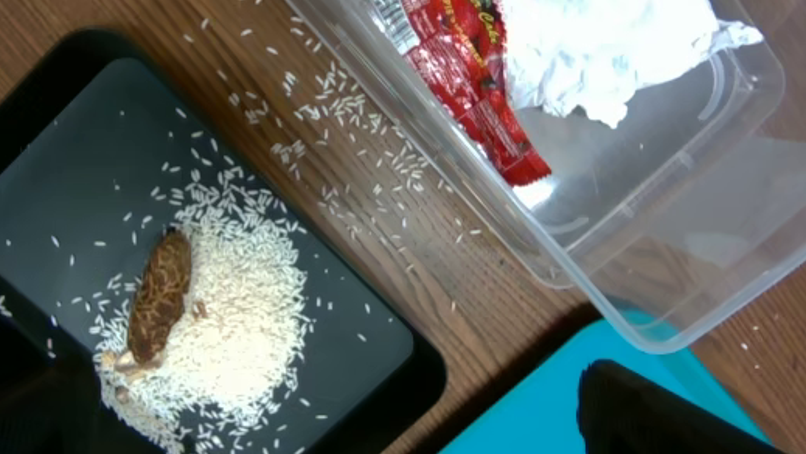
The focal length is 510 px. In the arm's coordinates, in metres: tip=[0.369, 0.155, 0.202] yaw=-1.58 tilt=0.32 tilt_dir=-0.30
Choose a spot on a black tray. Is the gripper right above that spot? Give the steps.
Black tray: pixel (55, 167)
Spot straight below the gripper: (309, 206)
Gap right in the image ≈ -0.142 m
Gap up in the image ≈ 0.024 m
Image right, in the arm's axes = (cos(yaw), sin(yaw)) = (cos(-1.58), sin(-1.58)) = (-0.009, -1.000)
Image up, in the arm's axes = (-sin(yaw), cos(yaw)) = (1.000, -0.009)
Move = gap right * image right + gap up * image up = -0.142 * (-0.009, -1.000) + 0.024 * (1.000, -0.009) = (0.025, 0.142) m
New position = tip + move = (0.369, 0.155) + (0.025, 0.142) = (0.394, 0.297) m
Distance to move = sqrt(0.025^2 + 0.142^2) = 0.144 m
Lined up (within 0.02 m)? 0.144 >= 0.02, so no
